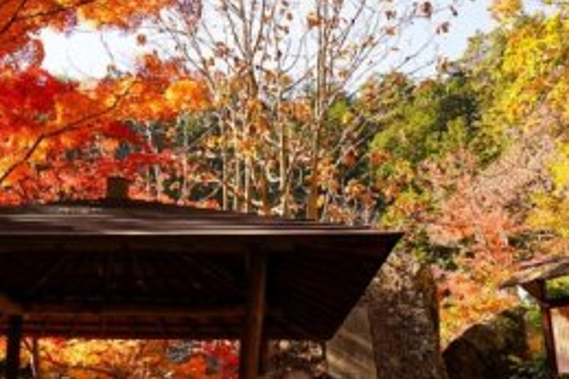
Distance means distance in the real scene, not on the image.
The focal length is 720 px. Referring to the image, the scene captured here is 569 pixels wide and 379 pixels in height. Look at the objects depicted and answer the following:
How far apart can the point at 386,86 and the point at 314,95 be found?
5.39 feet

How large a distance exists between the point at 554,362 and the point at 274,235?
7305mm

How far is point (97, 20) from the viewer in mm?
8122

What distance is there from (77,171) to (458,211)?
45.4ft

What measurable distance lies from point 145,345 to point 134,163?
3.11 m

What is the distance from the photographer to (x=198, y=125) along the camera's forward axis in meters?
24.5

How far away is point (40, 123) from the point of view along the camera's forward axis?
8464mm

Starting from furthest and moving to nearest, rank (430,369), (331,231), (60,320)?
(430,369)
(60,320)
(331,231)

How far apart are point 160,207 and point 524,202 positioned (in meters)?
17.9

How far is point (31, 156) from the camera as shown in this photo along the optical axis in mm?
8662

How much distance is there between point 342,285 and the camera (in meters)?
7.19

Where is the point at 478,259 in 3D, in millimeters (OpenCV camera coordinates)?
(5715, 2073, 21587)

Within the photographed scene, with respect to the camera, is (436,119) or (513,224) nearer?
(513,224)

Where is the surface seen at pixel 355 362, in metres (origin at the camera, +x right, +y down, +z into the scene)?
(1.02, 2.51, 10.51)

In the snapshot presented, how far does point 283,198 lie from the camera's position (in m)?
11.9

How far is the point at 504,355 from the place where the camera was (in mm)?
15142

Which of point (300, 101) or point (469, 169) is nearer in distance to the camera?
point (300, 101)

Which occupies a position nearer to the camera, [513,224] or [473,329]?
[473,329]

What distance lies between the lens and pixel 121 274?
334 inches

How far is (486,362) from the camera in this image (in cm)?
1499

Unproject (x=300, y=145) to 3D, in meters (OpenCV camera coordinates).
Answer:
(0.27, -0.75, 12.38)

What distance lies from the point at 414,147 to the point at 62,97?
77.9 feet

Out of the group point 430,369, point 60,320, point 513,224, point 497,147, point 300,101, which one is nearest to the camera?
point 60,320
